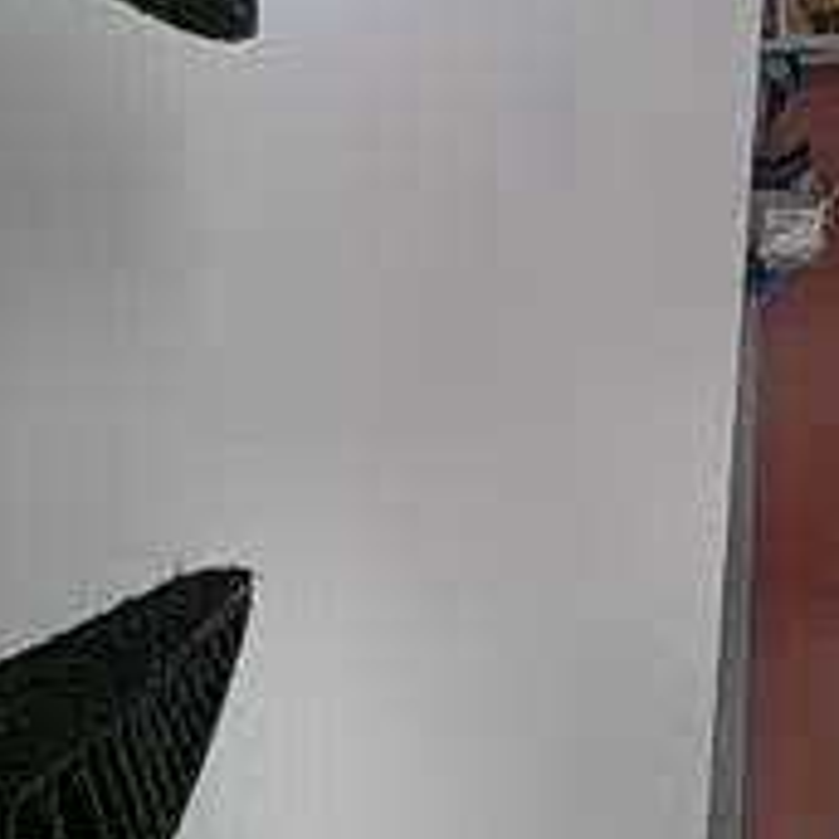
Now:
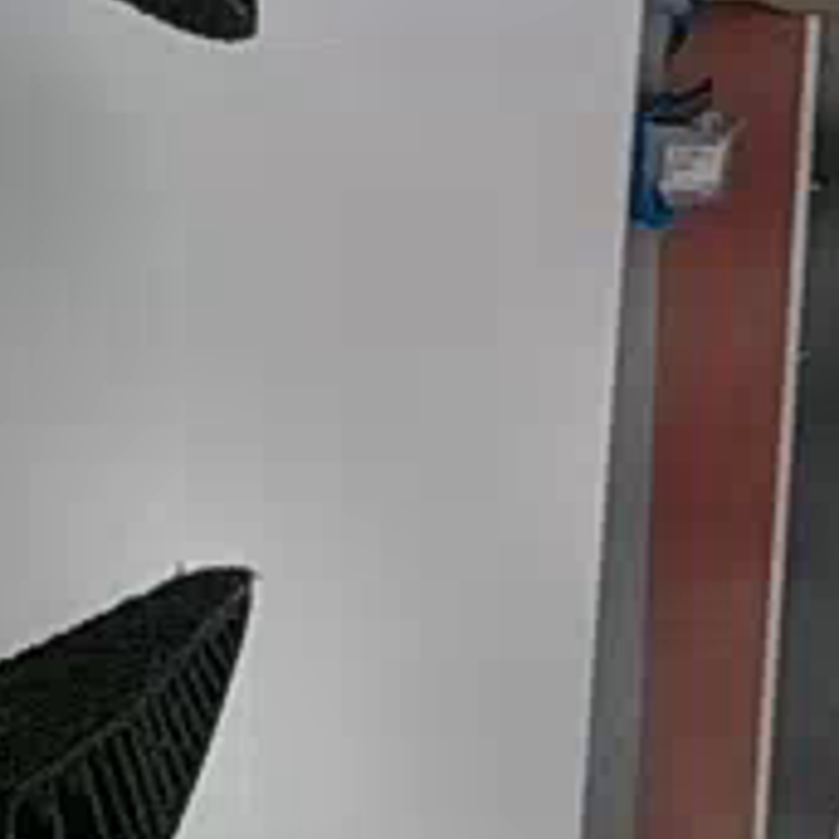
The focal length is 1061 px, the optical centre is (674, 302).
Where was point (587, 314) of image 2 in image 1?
[703, 406]
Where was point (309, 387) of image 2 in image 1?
[426, 497]
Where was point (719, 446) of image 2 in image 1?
[821, 512]
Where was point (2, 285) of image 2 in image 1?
[126, 410]
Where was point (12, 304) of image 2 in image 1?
[135, 429]
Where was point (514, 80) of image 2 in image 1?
[630, 171]
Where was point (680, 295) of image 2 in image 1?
[779, 358]
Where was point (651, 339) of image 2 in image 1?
[750, 403]
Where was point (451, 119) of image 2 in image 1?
[567, 215]
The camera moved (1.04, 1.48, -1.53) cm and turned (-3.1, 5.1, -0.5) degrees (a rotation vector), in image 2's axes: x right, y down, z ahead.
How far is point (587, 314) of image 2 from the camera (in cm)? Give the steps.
Same point in image 1: (703, 406)
Lens distortion: small
Corrected for the turn = (703, 406) rotated by (3.1, -5.1, 0.5) degrees = (608, 348)
Disparity in y = 348 - 314 = 34 px
Pixels from centre = 348 - 302 = 46 px
Depth = (focal length * move down - pixels from centre * move ahead) / disparity = (1061 * 1.48 - 46 * (-1.53)) / 34 = (1570.28 - (-70.38)) / 34 = 1640.66 / 34 = 48.3 cm
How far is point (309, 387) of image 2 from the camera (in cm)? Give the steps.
Same point in image 1: (426, 497)
Lens distortion: small
Corrected for the turn = (426, 497) rotated by (3.1, -5.1, 0.5) degrees = (325, 440)
Disparity in y = 440 - 387 = 53 px
Pixels from centre = 440 - 302 = 138 px
Depth = (focal length * move down - pixels from centre * move ahead) / disparity = (1061 * 1.48 - 138 * (-1.53)) / 53 = (1570.28 - (-211.14)) / 53 = 1781.42 / 53 = 33.6 cm
